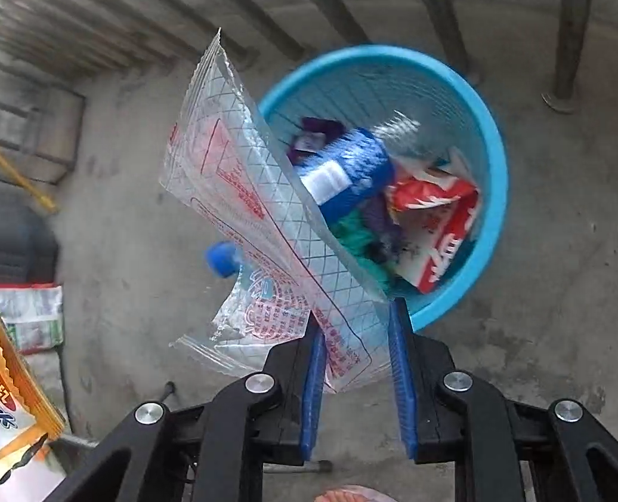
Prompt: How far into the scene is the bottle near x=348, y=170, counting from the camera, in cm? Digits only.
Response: 29.2

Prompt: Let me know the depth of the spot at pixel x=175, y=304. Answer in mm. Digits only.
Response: 698

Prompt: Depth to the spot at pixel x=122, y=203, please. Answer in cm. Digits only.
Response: 84.9

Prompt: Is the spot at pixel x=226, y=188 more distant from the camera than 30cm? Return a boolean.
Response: False

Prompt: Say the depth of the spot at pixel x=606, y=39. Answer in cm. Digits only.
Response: 32.4

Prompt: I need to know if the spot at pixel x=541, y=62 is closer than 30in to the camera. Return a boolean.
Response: True

